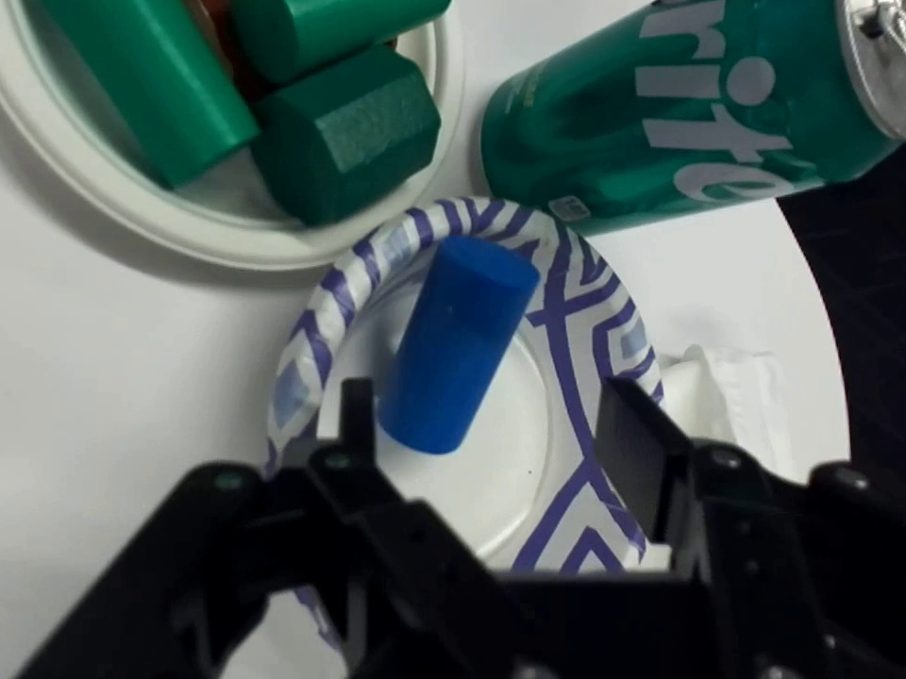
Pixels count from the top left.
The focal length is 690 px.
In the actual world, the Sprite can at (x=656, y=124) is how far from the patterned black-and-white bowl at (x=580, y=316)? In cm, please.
7.3cm
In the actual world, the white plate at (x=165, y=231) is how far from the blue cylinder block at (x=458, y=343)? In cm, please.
8.4cm
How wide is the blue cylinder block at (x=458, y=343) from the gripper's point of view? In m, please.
0.029m
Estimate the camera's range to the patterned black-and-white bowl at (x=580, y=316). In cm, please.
24.1cm
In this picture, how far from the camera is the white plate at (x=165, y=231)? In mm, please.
183mm
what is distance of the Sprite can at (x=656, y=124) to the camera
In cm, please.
19.0cm
